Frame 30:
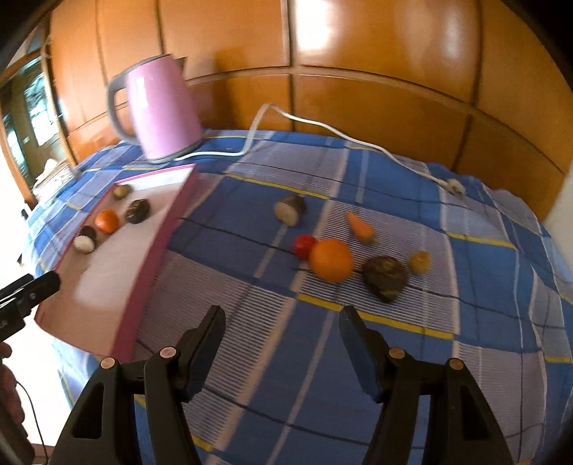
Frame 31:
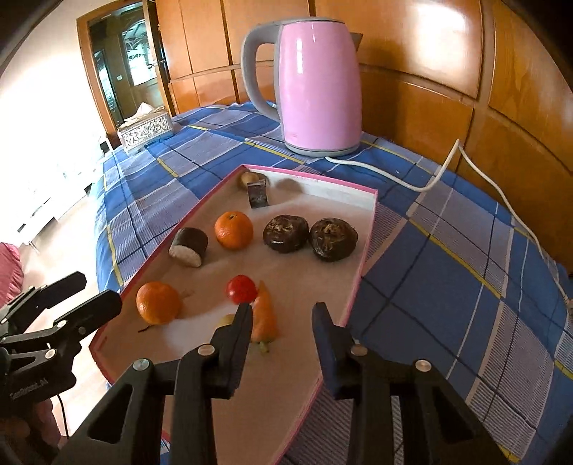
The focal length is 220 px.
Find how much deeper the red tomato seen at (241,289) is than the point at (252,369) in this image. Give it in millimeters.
23 mm
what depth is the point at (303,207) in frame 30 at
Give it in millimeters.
248 mm
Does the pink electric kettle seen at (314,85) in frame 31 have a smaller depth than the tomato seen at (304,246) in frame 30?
no
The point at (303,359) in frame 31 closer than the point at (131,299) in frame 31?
yes
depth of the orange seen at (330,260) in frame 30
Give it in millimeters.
187 mm
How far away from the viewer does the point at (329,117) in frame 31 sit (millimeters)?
284 mm
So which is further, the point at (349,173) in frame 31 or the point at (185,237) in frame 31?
the point at (349,173) in frame 31
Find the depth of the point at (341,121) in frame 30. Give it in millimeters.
401 mm
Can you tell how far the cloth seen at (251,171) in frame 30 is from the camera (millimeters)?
337 mm
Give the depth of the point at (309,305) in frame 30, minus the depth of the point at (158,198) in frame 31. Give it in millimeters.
-126 mm
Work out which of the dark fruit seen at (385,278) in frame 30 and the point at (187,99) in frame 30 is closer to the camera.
the dark fruit seen at (385,278) in frame 30
